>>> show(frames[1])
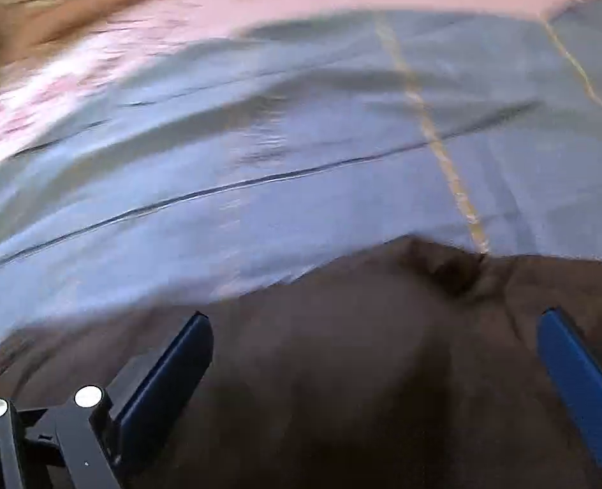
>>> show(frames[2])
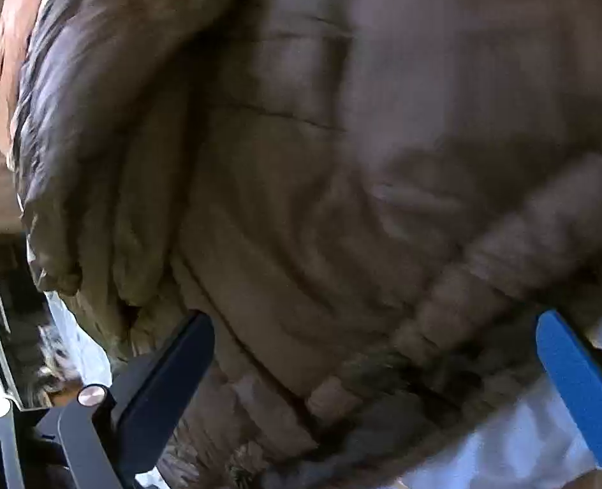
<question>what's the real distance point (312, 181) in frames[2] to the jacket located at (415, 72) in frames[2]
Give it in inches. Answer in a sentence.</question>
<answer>The direct distance between point (312, 181) in frames[2] and the jacket located at (415, 72) in frames[2] works out to 3 in.</answer>
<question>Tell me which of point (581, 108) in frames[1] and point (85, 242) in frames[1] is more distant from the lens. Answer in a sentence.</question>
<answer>Measured from the camera, the farther of point (581, 108) in frames[1] and point (85, 242) in frames[1] is point (85, 242) in frames[1].</answer>
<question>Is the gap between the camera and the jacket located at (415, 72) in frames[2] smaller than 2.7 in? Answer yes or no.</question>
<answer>No</answer>
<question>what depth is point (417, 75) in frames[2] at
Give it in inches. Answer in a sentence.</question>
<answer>The z-distance from the camera to point (417, 75) in frames[2] is 5 in.</answer>
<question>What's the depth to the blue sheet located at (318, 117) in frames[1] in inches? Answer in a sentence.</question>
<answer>The camera is separated from the blue sheet located at (318, 117) in frames[1] by 12 in.</answer>
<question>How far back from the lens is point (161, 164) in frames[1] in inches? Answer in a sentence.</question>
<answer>The camera sees point (161, 164) in frames[1] at a depth of 12 in.</answer>
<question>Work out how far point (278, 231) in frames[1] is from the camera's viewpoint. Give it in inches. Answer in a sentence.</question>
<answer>The camera sees point (278, 231) in frames[1] at a depth of 10 in.</answer>
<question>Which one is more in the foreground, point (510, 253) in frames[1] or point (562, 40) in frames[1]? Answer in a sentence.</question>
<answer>Depth-wise, of point (510, 253) in frames[1] and point (562, 40) in frames[1], the nearer is point (510, 253) in frames[1].</answer>
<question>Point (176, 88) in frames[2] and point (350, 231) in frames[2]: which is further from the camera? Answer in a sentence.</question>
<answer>Given point (176, 88) in frames[2] and point (350, 231) in frames[2], the farther one from the lens is point (176, 88) in frames[2].</answer>
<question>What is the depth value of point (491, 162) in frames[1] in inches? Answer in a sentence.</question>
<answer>Looking through the camera, point (491, 162) in frames[1] is about 9 in away.</answer>
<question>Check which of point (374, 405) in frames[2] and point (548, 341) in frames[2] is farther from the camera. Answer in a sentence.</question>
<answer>Comparing point (548, 341) in frames[2] and point (374, 405) in frames[2], the more distant object is point (374, 405) in frames[2].</answer>
